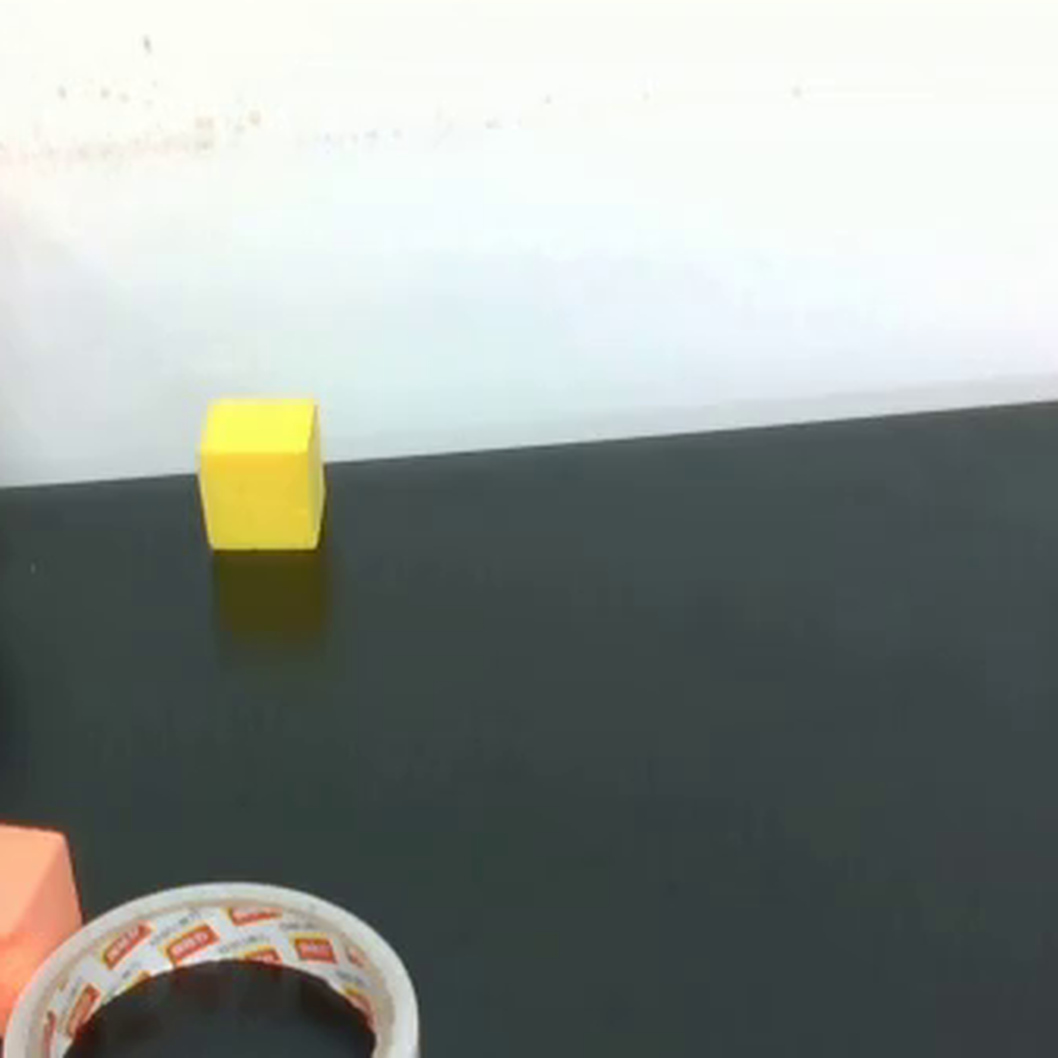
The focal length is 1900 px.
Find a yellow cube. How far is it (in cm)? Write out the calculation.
Location: (262, 441)
Endpoints: (262, 400), (262, 547)
Span in pixels = 547 - 400 = 147 px
True span: about 4.8 cm
Distance from the camera = focal length * true span / span in pixels = 1900 * 4.8 / 147 = 62.0 cm
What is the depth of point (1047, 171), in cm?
64.4
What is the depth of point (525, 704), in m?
0.548
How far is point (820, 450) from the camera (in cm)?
64.5
